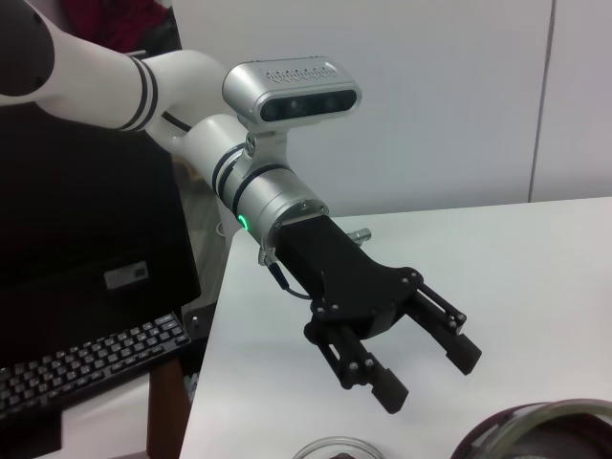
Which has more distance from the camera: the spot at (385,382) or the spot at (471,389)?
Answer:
the spot at (471,389)
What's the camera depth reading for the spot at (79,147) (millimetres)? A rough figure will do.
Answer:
688 millimeters
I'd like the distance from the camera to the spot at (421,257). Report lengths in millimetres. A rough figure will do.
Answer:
645 millimeters
